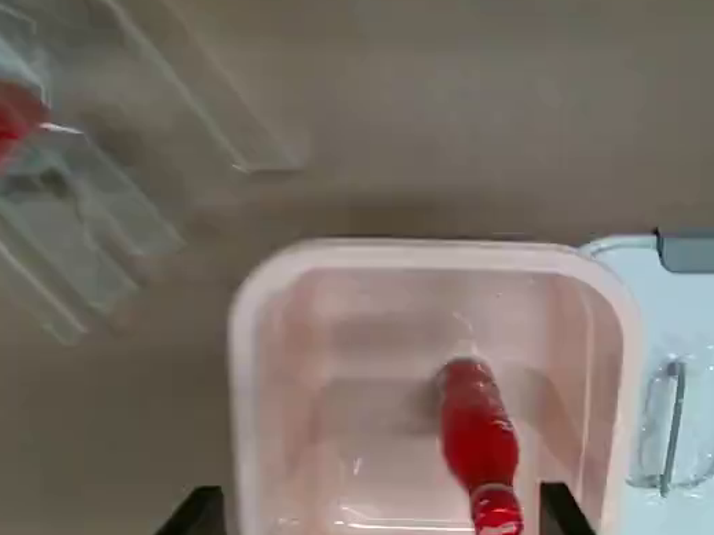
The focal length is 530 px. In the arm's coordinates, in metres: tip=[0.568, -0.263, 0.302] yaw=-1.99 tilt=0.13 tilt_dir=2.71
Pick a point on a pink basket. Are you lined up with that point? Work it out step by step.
Pink basket: at (270, 424)
Where the gripper would land: (407, 281)
Gap right in the picture ≈ -0.087 m
Gap up in the picture ≈ -0.070 m
Picture right, in the arm's axes = (cos(yaw), sin(yaw)) = (cos(-1.99), sin(-1.99)) = (-0.407, -0.913)
Picture up, in the arm's axes = (-sin(yaw), cos(yaw)) = (0.913, -0.407)
Move = gap right * picture right + gap up * picture up = -0.087 * (-0.407, -0.913) + (-0.070) * (0.913, -0.407) = (-0.029, 0.108) m
Goal = tip + move = (0.568, -0.263) + (-0.029, 0.108) = (0.539, -0.155) m
Distance to move = sqrt((-0.029)^2 + 0.108^2) = 0.112 m
Lined up (within 0.02 m)? 0.112 >= 0.02, so no
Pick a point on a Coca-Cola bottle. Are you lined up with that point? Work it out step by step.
Coca-Cola bottle: at (479, 429)
Where the gripper would land: (407, 281)
Gap right in the picture ≈ 0.050 m
Gap up in the picture ≈ -0.080 m
Picture right, in the arm's axes = (cos(yaw), sin(yaw)) = (cos(-1.99), sin(-1.99)) = (-0.407, -0.913)
Picture up, in the arm's axes = (-sin(yaw), cos(yaw)) = (0.913, -0.407)
Move = gap right * picture right + gap up * picture up = 0.050 * (-0.407, -0.913) + (-0.080) * (0.913, -0.407) = (-0.093, -0.013) m
Goal = tip + move = (0.568, -0.263) + (-0.093, -0.013) = (0.475, -0.276) m
Distance to move = sqrt((-0.093)^2 + (-0.013)^2) = 0.094 m
Lined up (within 0.02 m)? 0.094 >= 0.02, so no
